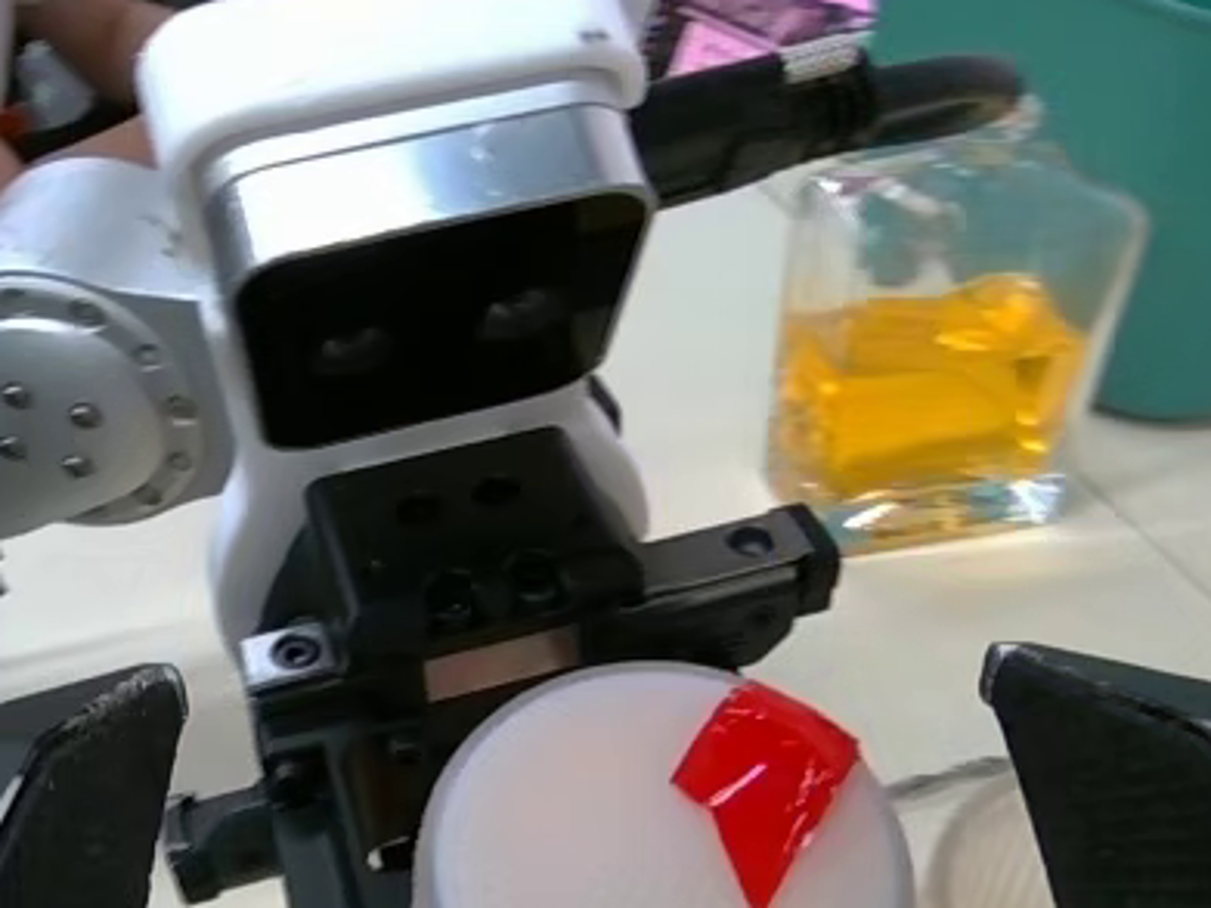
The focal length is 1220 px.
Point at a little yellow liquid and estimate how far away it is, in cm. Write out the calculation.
Position in the image: (921, 407)
Endpoints: (772, 439), (1068, 389)
Apparent size = √((1068 - 772)² + (439 - 389)²) = 300 px
Real size ≈ 9.7 cm
Depth = focal length · real size / apparent size = 1220 · 9.7 / 300 = 39.4 cm
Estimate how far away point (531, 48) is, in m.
0.110
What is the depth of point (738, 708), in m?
0.098
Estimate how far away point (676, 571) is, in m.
0.149
